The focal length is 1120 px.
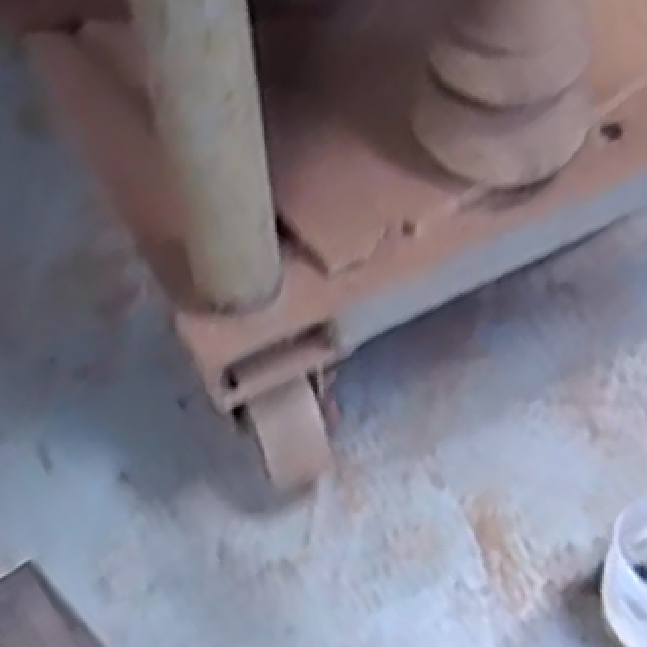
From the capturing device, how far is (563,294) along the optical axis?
85.8 centimetres

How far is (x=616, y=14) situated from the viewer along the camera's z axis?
71.9cm

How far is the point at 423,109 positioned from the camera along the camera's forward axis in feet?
2.098

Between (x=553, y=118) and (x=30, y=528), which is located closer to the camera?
(x=553, y=118)

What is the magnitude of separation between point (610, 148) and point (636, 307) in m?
0.192

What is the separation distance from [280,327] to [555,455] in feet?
0.850

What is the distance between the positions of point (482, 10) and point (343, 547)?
1.225 feet

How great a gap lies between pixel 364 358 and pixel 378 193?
0.211 metres

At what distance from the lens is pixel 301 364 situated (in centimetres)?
65.4

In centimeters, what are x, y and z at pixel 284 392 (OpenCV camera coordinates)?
(-2.3, 4.2, 69.7)

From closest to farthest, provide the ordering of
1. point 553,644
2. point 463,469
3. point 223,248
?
point 223,248
point 553,644
point 463,469

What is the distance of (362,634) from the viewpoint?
727 mm

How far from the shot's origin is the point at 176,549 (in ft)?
2.514

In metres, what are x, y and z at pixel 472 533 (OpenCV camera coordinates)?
(0.102, 0.142, 0.760)

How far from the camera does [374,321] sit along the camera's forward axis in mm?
644

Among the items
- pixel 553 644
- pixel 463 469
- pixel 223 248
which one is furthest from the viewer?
pixel 463 469

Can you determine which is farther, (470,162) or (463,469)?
(463,469)

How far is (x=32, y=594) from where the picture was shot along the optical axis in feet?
1.548

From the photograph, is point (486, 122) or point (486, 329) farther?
point (486, 329)

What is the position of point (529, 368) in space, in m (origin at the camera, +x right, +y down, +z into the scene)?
(0.155, 0.034, 0.827)

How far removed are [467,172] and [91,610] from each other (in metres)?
0.367

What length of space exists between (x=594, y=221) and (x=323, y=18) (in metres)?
0.229

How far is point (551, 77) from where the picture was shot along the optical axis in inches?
23.09
